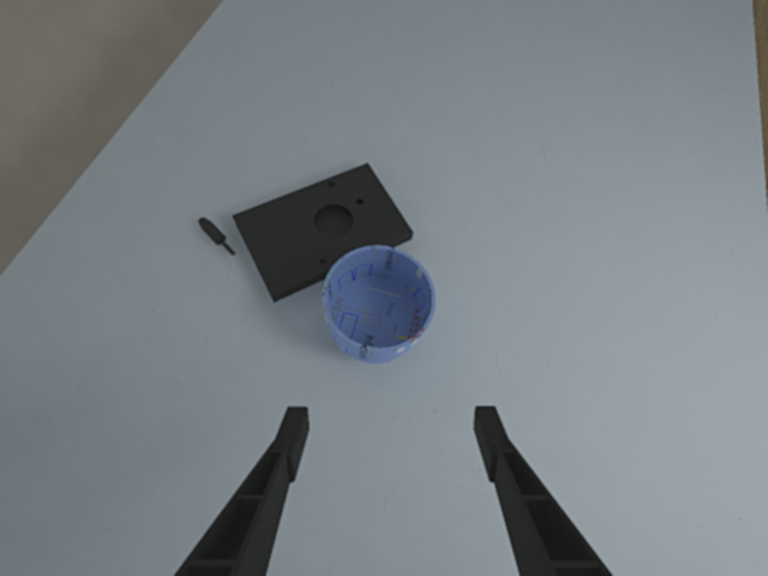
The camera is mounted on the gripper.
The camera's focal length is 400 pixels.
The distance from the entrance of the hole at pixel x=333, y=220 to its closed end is 10 millimeters.
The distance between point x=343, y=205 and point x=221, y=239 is 109 millimeters.
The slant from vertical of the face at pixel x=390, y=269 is 3 deg.
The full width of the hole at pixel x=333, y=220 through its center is 35 millimeters.
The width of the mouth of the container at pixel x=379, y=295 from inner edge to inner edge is 76 millimeters.
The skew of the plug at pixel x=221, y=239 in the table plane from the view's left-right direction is 45 deg.
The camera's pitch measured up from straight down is 23 deg.
